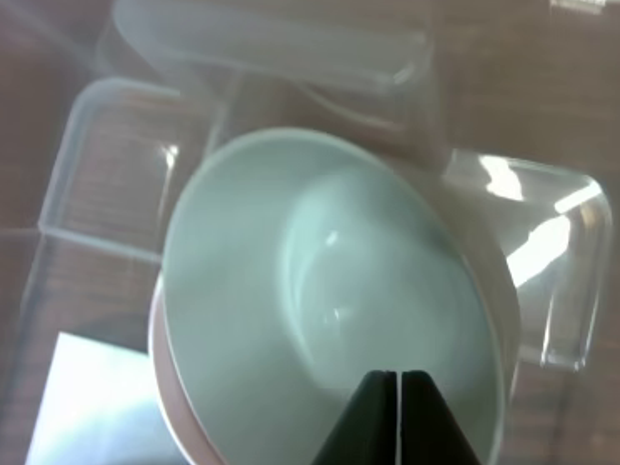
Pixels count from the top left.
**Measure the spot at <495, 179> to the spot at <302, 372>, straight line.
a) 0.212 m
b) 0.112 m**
b)

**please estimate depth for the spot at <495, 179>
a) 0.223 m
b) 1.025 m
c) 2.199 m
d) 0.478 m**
a)

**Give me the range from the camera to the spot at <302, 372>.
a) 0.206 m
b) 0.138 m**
a)

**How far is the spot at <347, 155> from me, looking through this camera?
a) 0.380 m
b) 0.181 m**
b)

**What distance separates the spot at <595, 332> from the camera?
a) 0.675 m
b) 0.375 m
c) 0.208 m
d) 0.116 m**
c)

